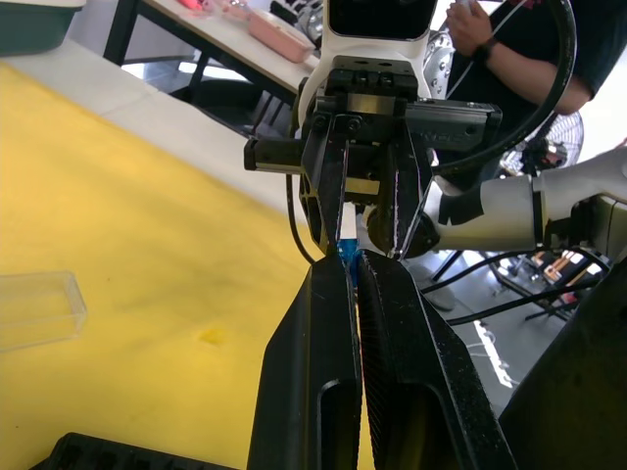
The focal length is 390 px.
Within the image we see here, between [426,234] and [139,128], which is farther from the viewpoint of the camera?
[139,128]

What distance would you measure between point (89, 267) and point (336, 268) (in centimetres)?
25.8

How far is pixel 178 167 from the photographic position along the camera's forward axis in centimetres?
43.9

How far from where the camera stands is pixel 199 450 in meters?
0.218

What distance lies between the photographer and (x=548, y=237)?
30.9 centimetres

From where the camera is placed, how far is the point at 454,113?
0.165 m

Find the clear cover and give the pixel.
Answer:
(35, 309)

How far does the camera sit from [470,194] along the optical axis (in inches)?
13.13

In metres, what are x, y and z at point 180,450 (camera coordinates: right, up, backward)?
(-0.074, -0.121, -0.214)

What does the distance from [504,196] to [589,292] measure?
98mm

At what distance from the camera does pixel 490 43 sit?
895 mm

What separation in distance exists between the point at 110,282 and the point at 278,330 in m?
0.252

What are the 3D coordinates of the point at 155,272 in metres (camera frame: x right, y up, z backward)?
(-0.126, -0.031, -0.308)

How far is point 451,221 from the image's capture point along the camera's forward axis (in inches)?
13.12

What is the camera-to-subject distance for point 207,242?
37.1cm

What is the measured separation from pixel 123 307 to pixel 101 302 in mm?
15

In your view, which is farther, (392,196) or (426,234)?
(426,234)

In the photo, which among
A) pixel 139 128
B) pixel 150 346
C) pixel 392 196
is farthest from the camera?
pixel 139 128
